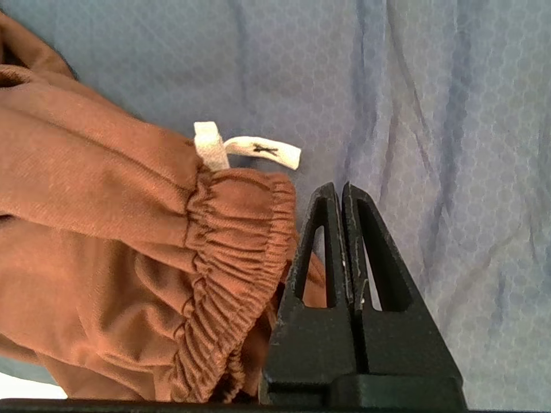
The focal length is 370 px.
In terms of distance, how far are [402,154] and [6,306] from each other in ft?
0.815

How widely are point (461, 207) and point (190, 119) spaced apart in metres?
0.166

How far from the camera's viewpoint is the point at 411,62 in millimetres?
186

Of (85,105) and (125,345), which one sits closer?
(85,105)

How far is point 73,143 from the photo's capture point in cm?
13.4

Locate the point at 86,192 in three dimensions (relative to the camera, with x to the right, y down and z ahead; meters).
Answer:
(-0.064, -0.005, 0.131)

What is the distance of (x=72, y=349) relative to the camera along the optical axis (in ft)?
0.734

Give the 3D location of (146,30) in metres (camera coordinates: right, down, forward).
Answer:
(-0.080, -0.111, 0.238)

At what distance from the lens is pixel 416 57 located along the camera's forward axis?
0.185 m

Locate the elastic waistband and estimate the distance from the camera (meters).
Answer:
(236, 252), 0.150 meters

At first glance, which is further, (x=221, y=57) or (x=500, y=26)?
(x=221, y=57)

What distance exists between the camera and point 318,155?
20.8 cm

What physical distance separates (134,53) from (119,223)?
0.499ft

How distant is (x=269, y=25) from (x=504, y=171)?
15.0 cm

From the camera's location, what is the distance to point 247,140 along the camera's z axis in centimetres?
21.5

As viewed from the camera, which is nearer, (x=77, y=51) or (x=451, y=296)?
(x=451, y=296)

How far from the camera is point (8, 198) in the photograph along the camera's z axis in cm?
13.2

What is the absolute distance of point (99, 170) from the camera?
132mm
